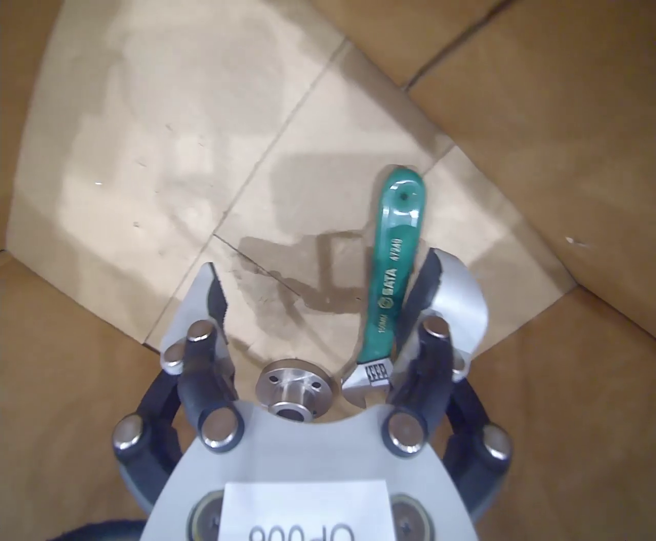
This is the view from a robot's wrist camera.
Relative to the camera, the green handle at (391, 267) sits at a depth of 12.3cm.
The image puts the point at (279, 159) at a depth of 11.9cm.
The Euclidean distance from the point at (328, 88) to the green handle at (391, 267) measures 8.7cm.
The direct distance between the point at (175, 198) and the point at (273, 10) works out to 9.8cm.
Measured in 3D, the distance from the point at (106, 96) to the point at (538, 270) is 24.0cm.
